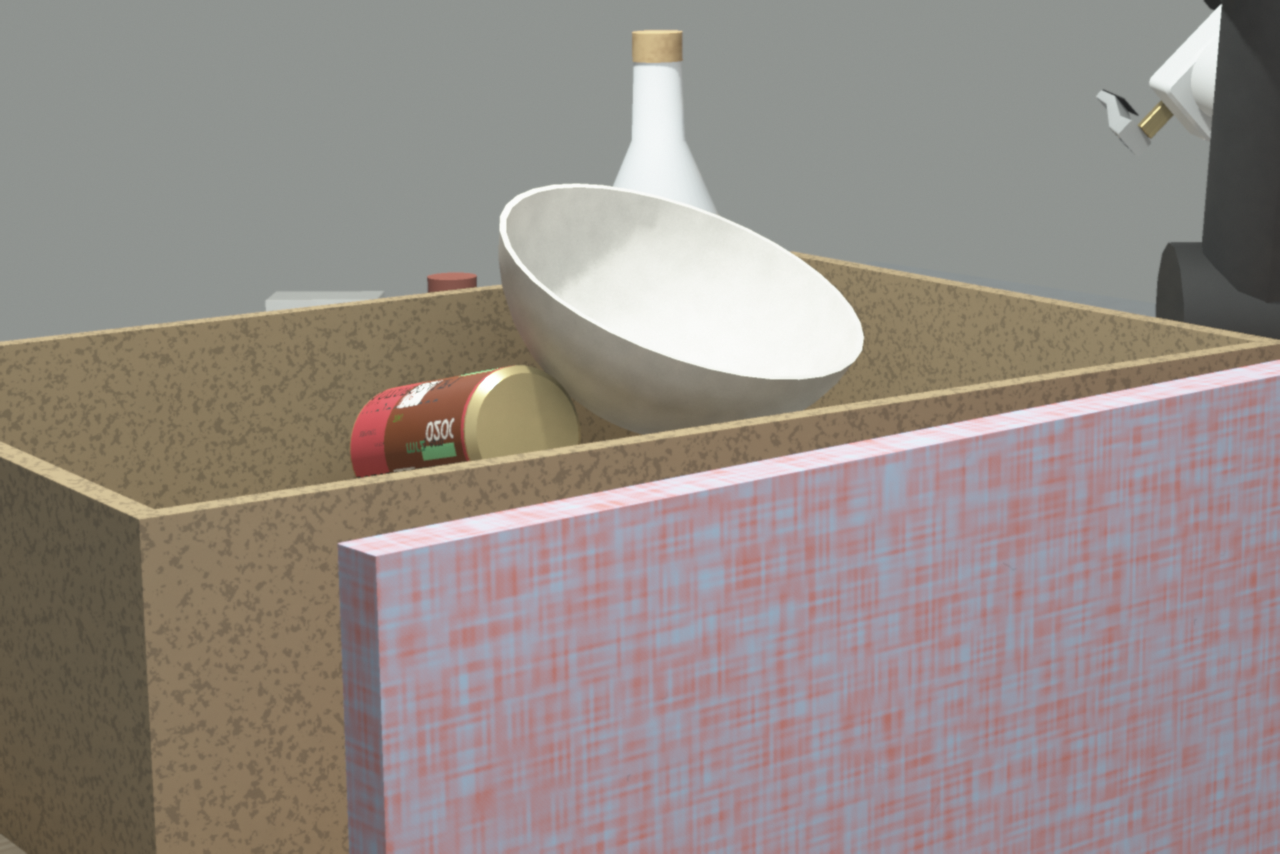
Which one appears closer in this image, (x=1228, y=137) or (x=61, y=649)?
(x=61, y=649)

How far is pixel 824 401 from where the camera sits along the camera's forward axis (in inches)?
65.65

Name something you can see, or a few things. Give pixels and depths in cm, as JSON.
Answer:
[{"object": "bowl", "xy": [668, 306], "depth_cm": 148.8}]

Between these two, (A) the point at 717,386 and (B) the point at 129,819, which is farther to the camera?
(A) the point at 717,386

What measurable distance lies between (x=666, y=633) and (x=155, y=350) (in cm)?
64.0

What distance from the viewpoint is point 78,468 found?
1.447m

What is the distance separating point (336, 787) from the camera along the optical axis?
1108mm

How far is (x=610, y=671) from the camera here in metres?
0.871

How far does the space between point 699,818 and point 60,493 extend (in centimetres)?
33.1

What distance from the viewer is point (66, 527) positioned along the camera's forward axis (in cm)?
110.3

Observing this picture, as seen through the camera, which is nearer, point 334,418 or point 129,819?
point 129,819

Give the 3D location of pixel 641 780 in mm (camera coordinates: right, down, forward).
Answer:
(0, 111, 886)

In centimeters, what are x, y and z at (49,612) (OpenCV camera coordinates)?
(-23.6, 7.4, 113.0)

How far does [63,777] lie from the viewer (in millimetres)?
1140

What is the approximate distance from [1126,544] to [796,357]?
45.5cm

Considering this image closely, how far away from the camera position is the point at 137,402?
4.787ft

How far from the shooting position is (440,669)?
830 mm

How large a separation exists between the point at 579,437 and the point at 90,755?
0.348 meters
